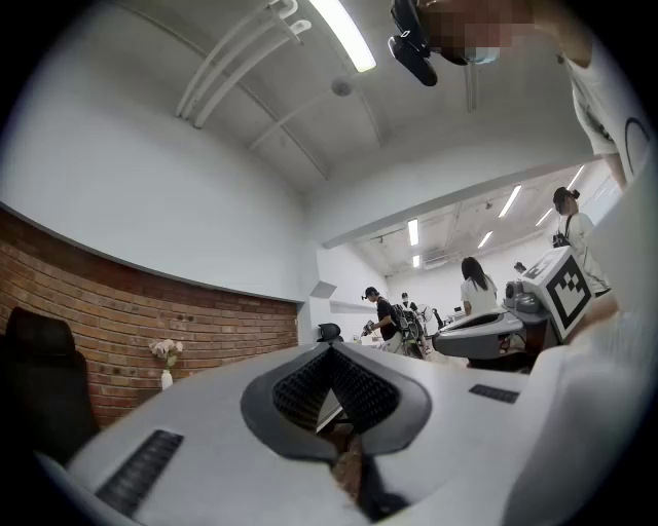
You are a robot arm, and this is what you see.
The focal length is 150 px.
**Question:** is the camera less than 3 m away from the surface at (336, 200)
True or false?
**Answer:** True

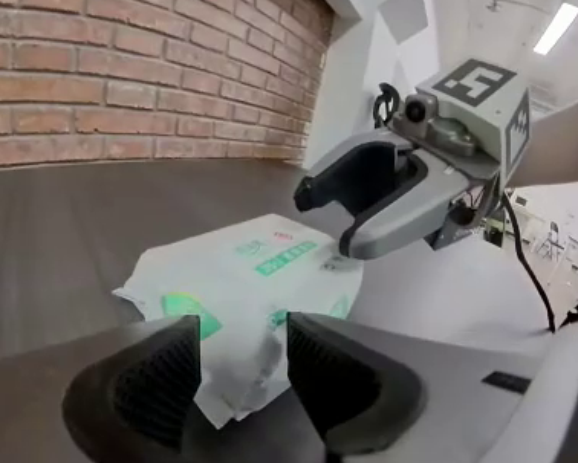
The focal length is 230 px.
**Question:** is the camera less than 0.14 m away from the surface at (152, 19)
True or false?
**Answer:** False

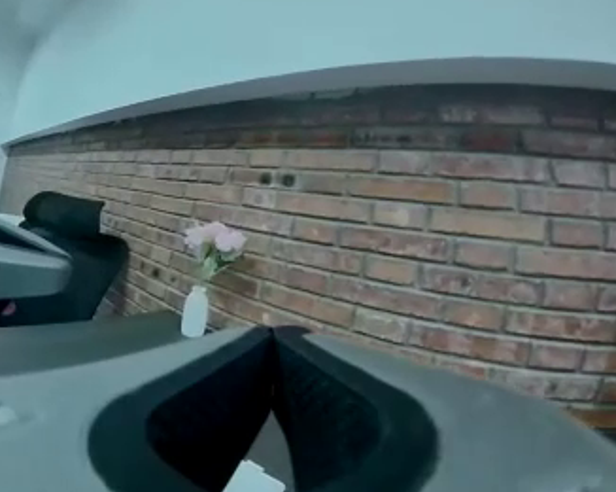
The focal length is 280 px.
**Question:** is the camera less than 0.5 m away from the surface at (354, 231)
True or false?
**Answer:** False

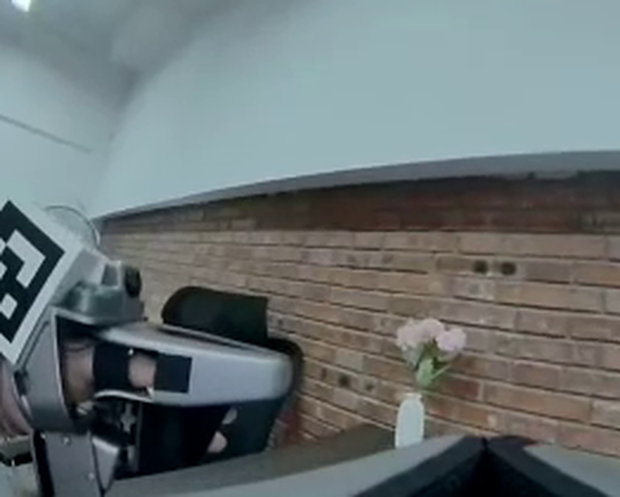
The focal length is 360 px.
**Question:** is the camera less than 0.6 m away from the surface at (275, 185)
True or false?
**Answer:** False

